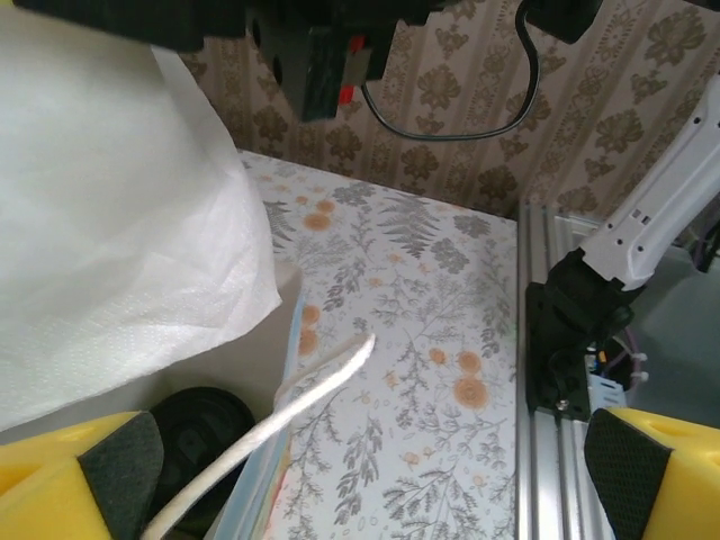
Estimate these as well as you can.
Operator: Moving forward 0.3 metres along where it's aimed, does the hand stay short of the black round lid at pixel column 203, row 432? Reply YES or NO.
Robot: NO
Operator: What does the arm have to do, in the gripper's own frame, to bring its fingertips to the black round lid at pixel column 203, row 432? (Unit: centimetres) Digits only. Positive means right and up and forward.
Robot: -11.4, -16.0, 15.2
